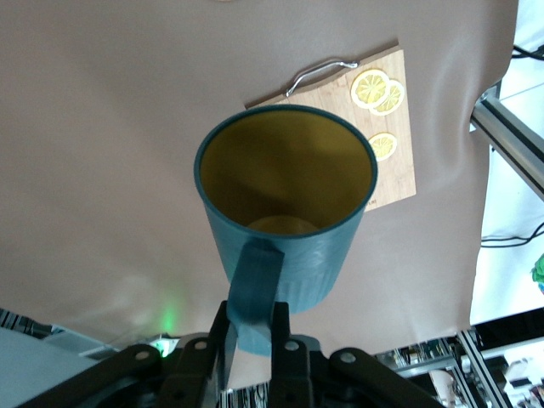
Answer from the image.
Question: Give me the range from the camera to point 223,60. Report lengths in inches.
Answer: Point 223,60 has a depth from the camera of 17.8 inches.

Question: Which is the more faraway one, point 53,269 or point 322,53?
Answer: When point 53,269 and point 322,53 are compared by camera distance, the farther is point 53,269.

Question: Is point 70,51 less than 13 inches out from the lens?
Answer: no

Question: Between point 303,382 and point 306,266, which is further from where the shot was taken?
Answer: Given point 306,266 and point 303,382, the farther one from the lens is point 306,266.

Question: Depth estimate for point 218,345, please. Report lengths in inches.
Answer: From the look of it, point 218,345 is 4.8 inches from the camera.

